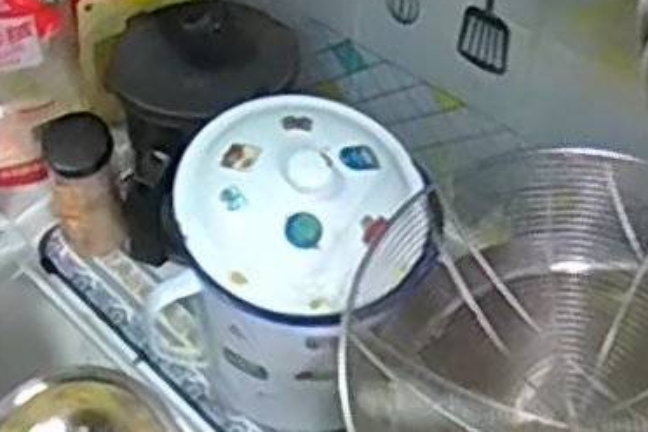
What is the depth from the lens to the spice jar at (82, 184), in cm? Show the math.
Edges: (70, 112), (99, 257)
Physical span parallel to the image plane ≈ 11.8 cm
Span in pixels = √((99 - 70)² + (257 - 112)²) = 148 px
Focal length ≈ 1090 px
Depth = focal length × physical span / span in pixels = 1090 × 11.8 / 148 = 86.9 cm
